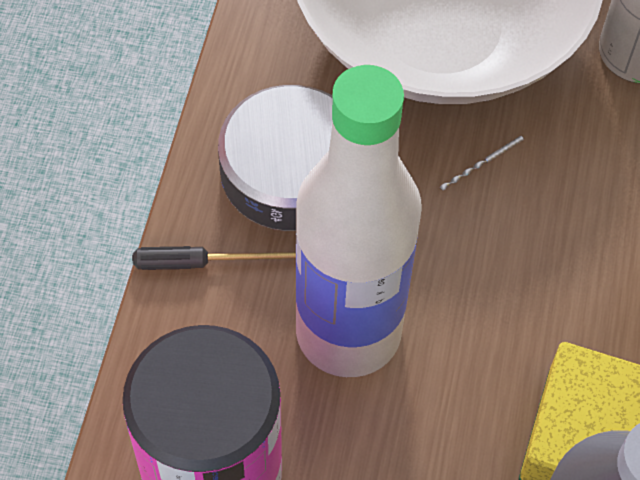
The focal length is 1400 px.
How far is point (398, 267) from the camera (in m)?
0.681
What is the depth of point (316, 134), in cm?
81.5
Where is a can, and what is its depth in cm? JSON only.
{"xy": [273, 151], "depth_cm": 80.9}
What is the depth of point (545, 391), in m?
0.745
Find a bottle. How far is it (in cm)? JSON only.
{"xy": [356, 231], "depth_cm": 64.7}
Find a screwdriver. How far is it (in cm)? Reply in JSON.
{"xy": [190, 257], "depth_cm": 80.0}
